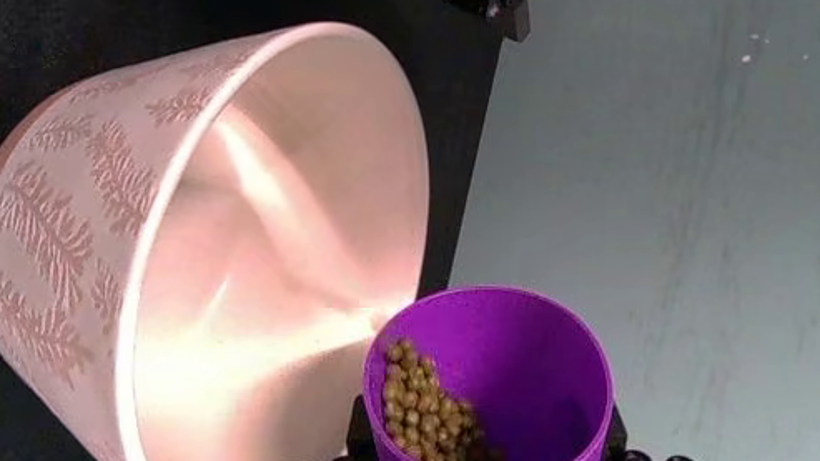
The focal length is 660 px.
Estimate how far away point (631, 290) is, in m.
0.726
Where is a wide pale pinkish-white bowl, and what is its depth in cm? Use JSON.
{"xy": [197, 228], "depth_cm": 22.4}
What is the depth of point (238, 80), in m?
0.134
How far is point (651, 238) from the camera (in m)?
0.729
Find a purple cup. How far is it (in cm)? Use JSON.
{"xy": [511, 350], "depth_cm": 16.1}
